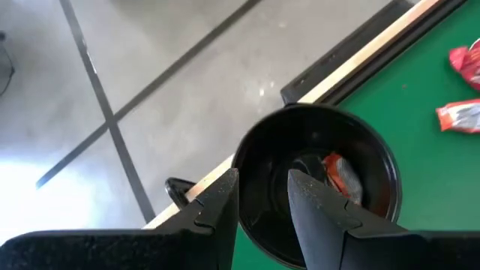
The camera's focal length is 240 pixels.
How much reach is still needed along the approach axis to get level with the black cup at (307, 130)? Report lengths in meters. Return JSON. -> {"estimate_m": 0.17}
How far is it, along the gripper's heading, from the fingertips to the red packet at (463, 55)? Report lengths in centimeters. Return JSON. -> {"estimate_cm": 21}
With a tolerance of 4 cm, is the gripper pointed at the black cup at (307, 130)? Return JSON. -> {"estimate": false}
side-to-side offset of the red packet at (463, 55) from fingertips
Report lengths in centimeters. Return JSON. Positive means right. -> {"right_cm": 26}
